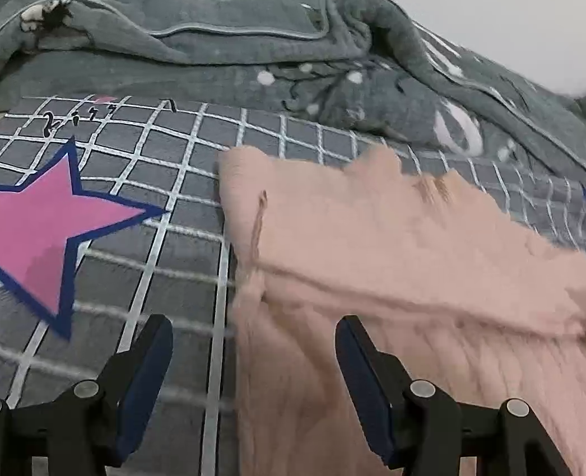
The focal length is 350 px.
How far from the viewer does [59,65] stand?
305 mm

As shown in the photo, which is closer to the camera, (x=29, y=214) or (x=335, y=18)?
(x=29, y=214)

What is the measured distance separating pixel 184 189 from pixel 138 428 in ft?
0.669

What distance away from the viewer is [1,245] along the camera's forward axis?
0.152m

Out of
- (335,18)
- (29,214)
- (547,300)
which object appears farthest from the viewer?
(335,18)

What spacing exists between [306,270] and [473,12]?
0.837m

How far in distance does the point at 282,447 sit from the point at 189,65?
0.383 meters

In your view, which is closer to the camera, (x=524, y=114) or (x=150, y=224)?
(x=150, y=224)

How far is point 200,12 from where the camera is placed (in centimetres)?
35.9

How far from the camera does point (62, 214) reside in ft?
0.618

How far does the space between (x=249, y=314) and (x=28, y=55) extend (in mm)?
431

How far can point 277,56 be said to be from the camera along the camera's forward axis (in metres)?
0.371

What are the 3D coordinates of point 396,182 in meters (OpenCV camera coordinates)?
(0.100, -0.053, 0.317)

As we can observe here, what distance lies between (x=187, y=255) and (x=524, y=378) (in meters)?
0.223

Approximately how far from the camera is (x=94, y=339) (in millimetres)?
132

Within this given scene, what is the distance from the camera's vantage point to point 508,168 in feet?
1.359

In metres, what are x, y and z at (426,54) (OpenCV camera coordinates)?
(0.192, -0.251, 0.404)

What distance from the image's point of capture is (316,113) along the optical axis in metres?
0.402

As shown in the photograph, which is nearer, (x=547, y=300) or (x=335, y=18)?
(x=547, y=300)

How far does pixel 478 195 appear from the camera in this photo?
0.342m

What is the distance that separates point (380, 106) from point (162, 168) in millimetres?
276

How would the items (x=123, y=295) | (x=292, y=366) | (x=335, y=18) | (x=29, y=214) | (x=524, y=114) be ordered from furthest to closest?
(x=524, y=114), (x=335, y=18), (x=29, y=214), (x=123, y=295), (x=292, y=366)

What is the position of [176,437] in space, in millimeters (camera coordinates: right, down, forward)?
(-43, 77, 110)
